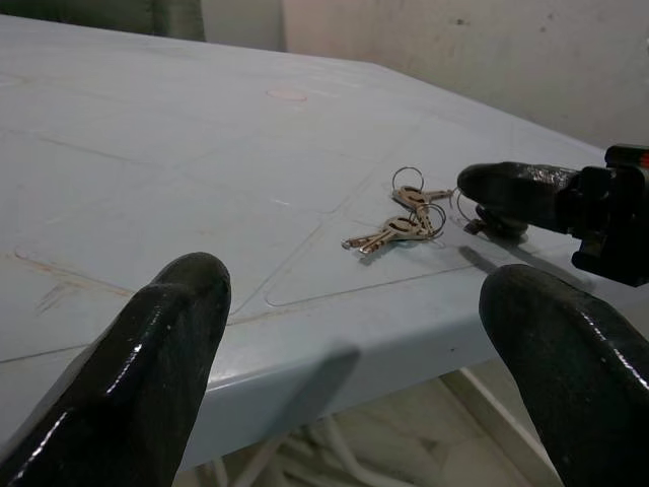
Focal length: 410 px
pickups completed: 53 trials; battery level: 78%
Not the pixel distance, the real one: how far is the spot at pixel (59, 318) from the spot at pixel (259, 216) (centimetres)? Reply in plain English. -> 11.4 centimeters
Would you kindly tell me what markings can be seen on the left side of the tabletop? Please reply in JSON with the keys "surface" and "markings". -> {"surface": "white tabletop", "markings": "brownish scuffs and streaks"}
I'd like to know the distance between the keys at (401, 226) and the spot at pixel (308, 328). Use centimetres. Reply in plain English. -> It comes to 10.5 centimeters.
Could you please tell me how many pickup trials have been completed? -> 53 pickup trials have been completed.
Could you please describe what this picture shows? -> Some metal keys on rings lie near the edge of a scuffed white table, with the dark fingers of a gripper in the foreground and another black gripper-like tip reaching in from the right.
